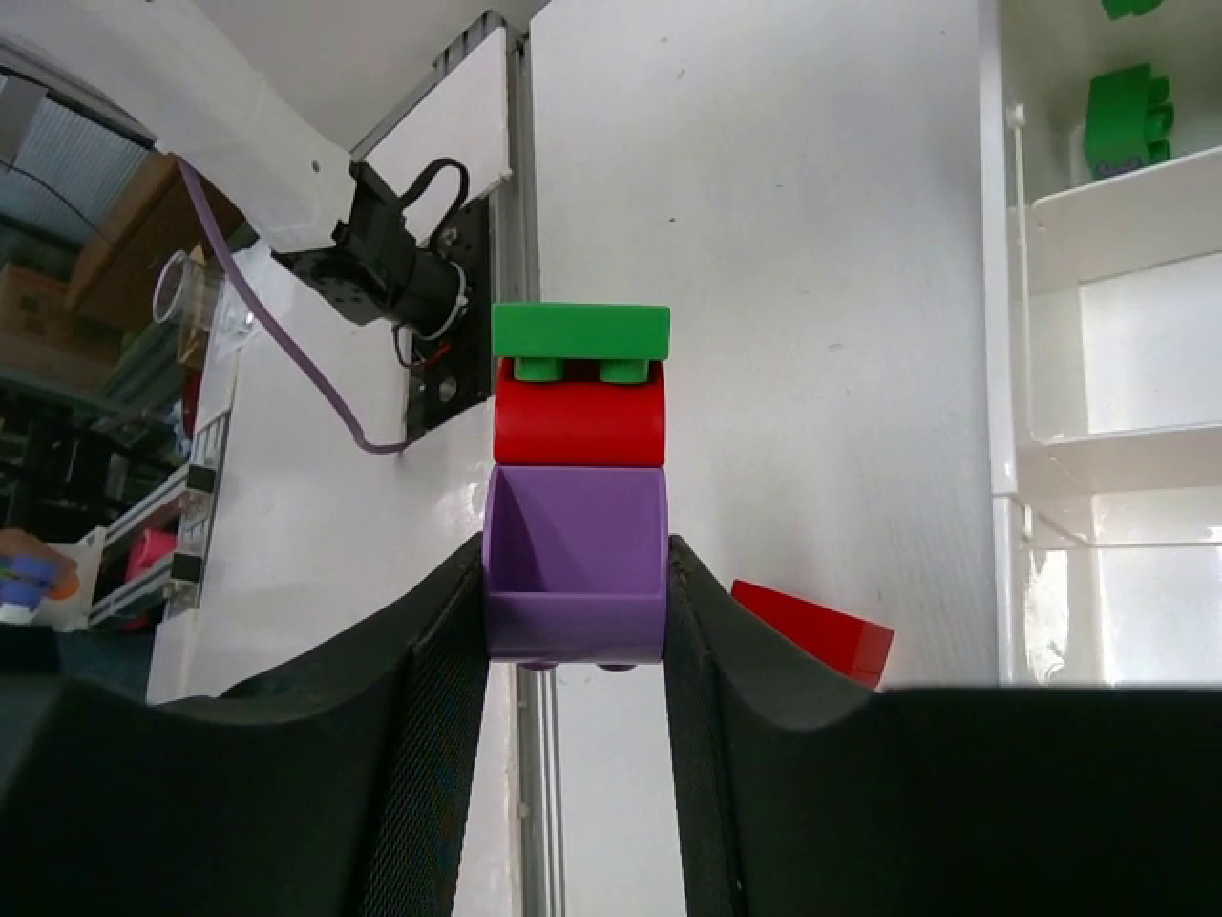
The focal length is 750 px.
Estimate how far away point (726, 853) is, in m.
0.067
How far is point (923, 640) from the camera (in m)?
0.306
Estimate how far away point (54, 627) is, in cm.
96.5
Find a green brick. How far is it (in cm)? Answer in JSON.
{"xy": [527, 329], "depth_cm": 13.4}
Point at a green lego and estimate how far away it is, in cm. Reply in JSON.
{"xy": [1131, 113], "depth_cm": 27.9}
